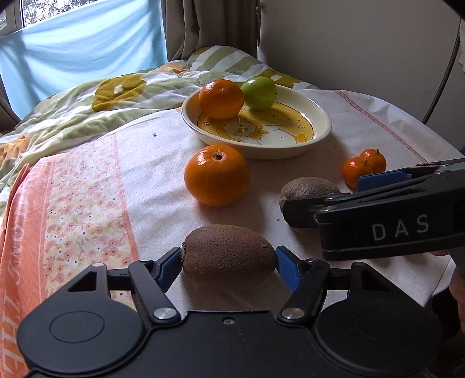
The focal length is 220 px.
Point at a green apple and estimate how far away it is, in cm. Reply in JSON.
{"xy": [258, 93], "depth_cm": 28.2}
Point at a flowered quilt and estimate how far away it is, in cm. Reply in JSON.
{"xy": [87, 110], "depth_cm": 70.2}
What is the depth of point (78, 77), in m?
0.97
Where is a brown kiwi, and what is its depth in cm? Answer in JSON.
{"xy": [228, 252], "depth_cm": 12.7}
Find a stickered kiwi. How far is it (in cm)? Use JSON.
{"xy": [307, 189], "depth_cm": 16.5}
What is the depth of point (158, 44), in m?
1.10
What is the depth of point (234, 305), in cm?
14.5
